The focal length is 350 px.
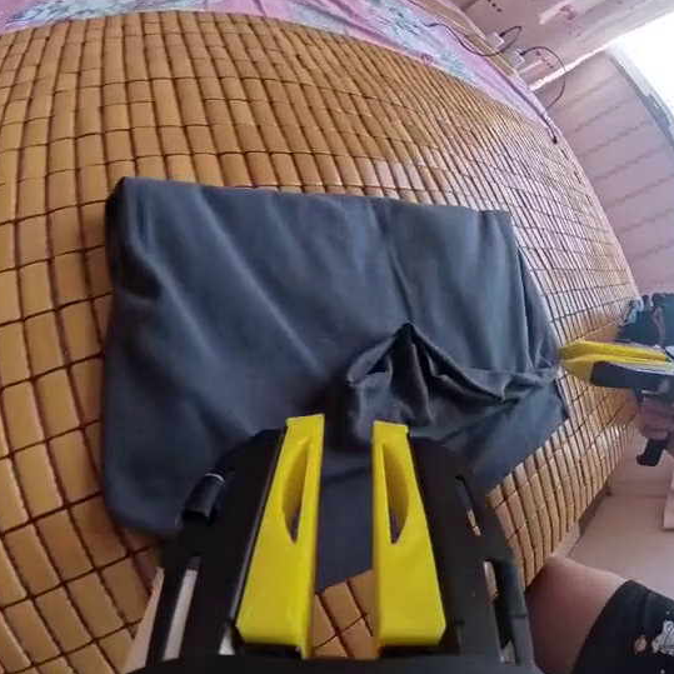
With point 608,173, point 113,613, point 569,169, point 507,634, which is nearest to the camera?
point 507,634

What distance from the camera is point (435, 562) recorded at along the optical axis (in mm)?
64

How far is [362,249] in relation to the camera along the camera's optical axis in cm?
31.5

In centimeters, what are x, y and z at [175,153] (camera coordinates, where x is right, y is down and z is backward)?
(-13.1, -15.7, -26.2)

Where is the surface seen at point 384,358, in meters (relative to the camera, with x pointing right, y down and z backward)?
(0.039, 0.017, -0.290)

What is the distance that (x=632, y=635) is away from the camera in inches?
8.84

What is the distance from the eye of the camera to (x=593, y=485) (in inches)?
16.48

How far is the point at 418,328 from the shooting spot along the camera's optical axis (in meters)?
0.31

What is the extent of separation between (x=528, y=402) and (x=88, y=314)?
422 millimetres

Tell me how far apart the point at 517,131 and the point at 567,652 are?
97.0cm

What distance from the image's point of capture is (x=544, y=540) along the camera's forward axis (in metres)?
0.34

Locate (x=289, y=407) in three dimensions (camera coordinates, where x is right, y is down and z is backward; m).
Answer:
(-0.032, 0.046, -0.232)

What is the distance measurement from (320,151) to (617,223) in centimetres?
151.1

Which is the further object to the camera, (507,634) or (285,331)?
(285,331)

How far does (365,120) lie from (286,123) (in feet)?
0.39

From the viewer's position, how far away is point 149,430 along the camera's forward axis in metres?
0.18

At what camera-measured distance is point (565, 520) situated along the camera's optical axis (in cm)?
36.7

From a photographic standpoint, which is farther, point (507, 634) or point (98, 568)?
point (98, 568)

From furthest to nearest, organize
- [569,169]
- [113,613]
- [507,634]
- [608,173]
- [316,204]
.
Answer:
[608,173], [569,169], [316,204], [113,613], [507,634]

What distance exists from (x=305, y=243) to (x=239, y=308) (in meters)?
0.08

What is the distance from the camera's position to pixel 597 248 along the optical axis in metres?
0.72

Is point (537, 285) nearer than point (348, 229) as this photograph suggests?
No

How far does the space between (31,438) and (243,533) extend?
17.3 cm
